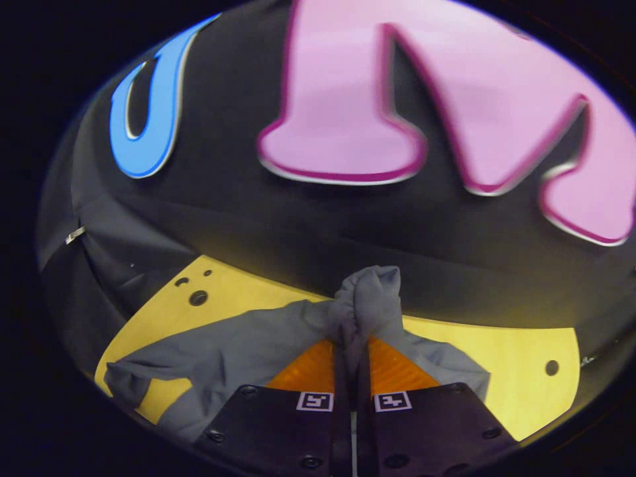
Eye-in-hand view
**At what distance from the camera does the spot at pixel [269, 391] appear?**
around 6.3 cm

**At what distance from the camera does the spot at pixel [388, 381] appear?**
around 7.2 cm

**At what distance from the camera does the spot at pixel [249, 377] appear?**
around 25.8 cm

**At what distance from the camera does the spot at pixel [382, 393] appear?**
around 5.8 cm

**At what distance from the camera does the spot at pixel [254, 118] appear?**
around 14.8 cm

